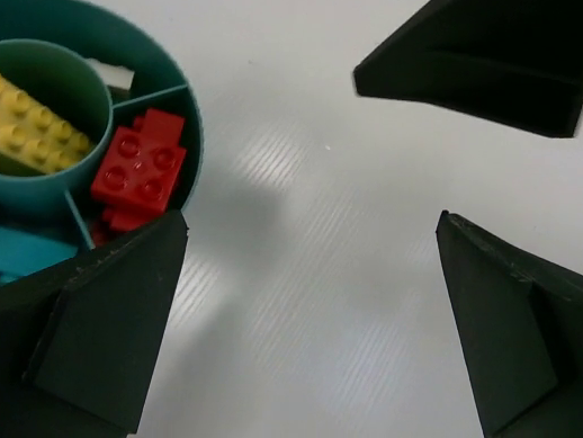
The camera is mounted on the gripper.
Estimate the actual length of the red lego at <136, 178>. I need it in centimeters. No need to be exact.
6 cm.
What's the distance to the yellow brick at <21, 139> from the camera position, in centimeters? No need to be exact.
18 cm.
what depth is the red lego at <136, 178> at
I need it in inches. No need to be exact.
8 in.
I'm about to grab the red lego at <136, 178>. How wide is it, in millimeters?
32 mm.
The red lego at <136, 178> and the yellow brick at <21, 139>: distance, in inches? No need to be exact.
2 in.
